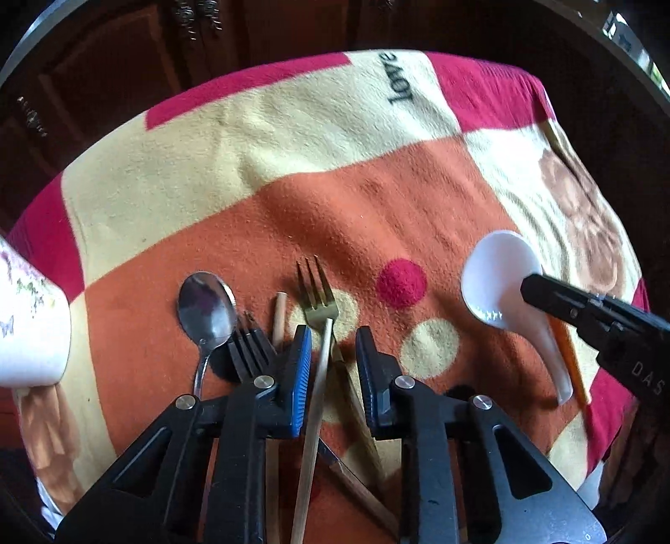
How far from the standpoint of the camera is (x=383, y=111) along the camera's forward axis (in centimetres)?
17.1

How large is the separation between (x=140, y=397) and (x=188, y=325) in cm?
6.2

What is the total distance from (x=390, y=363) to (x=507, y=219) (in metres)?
0.161

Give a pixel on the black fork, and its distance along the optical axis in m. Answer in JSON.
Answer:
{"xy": [249, 349], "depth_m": 0.124}

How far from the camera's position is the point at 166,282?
141mm

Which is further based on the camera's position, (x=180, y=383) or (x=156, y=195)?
(x=156, y=195)

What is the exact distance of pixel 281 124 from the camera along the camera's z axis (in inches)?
6.26

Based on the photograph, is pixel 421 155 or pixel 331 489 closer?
pixel 331 489

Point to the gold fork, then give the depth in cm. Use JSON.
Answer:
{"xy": [320, 311], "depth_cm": 13.7}

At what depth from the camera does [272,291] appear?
14.3cm

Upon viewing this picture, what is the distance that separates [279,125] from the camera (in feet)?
0.521

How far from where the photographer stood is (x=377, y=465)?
10.9 cm

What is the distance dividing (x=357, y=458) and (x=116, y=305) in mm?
183

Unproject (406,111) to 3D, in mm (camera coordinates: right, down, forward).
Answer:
(62, -134, 177)

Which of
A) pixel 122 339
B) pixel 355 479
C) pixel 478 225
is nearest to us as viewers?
pixel 355 479

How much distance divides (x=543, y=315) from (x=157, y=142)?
27.3 centimetres

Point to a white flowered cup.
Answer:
(29, 335)

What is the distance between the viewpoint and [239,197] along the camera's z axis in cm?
15.5

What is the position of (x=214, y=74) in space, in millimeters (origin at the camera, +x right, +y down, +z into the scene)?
(-257, -437, 396)

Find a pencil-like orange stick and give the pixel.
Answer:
[568,355]

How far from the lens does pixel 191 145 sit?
14.5 centimetres

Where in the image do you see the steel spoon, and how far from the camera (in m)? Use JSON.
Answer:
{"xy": [207, 310], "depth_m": 0.124}

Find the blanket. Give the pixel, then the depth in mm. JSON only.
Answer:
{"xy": [335, 201], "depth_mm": 160}
